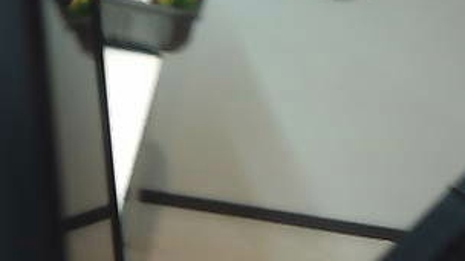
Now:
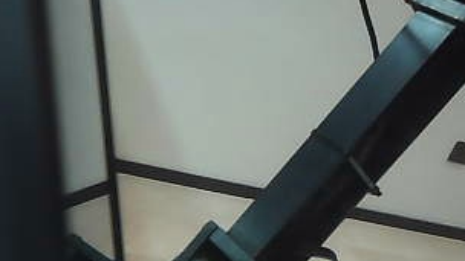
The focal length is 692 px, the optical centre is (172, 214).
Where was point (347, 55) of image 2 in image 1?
out of view
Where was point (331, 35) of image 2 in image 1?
[462, 68]
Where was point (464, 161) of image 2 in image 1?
out of view
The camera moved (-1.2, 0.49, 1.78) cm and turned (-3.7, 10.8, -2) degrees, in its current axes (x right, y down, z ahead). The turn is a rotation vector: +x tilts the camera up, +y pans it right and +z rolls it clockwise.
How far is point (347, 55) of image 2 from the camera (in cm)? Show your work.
Same point in image 1: out of view, so can't triangulate
Depth by eye: about 225.5 cm
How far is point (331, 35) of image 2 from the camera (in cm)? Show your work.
Same point in image 1: (462, 68)
Lens distortion: small
With the camera's turn undone = (462, 68) rotated by (3.7, -10.8, 2) degrees = (327, 38)
Parallax in x = 327 - 331 = -4 px, too small to triangulate
Depth by eye: about 221.5 cm
